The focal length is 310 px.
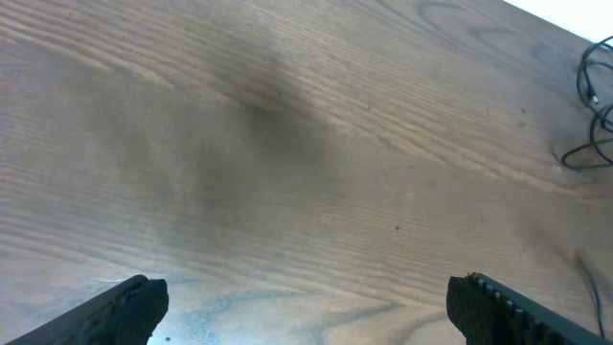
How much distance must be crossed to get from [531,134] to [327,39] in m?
0.35

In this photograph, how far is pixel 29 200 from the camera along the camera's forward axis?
0.26m

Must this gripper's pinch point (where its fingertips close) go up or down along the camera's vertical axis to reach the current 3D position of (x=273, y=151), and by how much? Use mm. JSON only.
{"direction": "up", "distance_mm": 58}

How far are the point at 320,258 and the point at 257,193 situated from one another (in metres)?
0.10

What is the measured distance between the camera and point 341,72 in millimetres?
396

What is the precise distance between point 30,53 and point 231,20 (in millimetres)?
198

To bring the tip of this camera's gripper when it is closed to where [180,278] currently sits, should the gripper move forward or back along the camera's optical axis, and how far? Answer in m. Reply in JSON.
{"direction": "forward", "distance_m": 0.186}

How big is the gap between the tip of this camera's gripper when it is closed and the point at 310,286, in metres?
0.23

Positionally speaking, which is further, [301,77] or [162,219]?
[301,77]

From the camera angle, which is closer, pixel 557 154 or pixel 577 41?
pixel 557 154

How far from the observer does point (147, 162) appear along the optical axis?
0.973 ft

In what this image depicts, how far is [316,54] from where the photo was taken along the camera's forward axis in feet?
1.28

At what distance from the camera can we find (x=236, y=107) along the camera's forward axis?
0.34 meters

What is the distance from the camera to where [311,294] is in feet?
1.03

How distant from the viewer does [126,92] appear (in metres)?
0.31

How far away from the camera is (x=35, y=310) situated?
243mm

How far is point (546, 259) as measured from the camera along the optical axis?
1.399ft

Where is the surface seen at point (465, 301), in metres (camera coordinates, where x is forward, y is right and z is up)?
(0.087, 0.044, -0.036)

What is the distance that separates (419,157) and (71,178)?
37.6 centimetres

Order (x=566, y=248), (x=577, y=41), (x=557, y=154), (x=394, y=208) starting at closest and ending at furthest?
1. (x=394, y=208)
2. (x=566, y=248)
3. (x=557, y=154)
4. (x=577, y=41)

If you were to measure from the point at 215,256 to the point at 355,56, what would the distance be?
0.30m

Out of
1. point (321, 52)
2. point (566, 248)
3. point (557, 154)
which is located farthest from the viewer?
point (557, 154)

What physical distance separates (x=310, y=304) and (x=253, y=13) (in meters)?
0.34

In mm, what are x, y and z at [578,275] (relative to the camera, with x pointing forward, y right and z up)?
(438, 384, -145)

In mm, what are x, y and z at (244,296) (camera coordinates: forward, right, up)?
(294, -62, -116)

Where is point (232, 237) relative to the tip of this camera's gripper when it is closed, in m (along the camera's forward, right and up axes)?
(0.209, -0.075, -0.028)

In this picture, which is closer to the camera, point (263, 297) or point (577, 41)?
point (263, 297)
